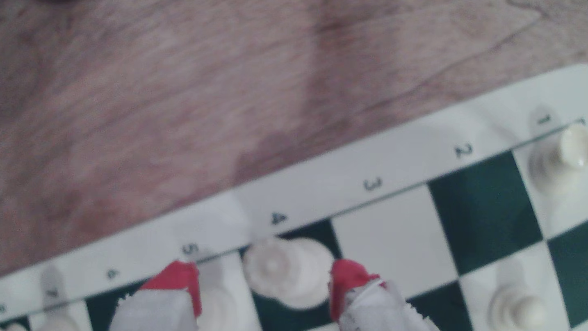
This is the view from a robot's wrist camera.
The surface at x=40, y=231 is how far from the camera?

21.4 cm

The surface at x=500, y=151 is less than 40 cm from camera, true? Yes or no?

Yes

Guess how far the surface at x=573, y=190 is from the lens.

17.0 cm

